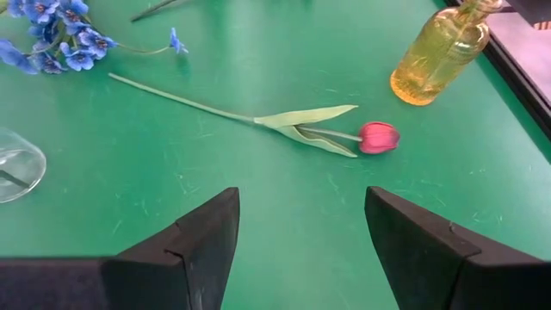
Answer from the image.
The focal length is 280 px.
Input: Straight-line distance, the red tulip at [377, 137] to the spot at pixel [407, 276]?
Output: 23.3 centimetres.
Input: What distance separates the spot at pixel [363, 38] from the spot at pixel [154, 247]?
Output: 42.8 centimetres.
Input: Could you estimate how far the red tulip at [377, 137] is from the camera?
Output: 29.4 centimetres.
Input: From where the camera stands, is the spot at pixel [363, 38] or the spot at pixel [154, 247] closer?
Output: The spot at pixel [154, 247].
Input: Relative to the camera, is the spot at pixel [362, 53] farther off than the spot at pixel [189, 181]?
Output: Yes.
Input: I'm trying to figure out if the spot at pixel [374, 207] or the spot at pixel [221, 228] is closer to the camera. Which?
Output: The spot at pixel [221, 228].
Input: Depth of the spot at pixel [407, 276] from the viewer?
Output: 7.9 centimetres.
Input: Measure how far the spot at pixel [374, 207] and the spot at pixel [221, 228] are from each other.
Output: 5.5 centimetres.
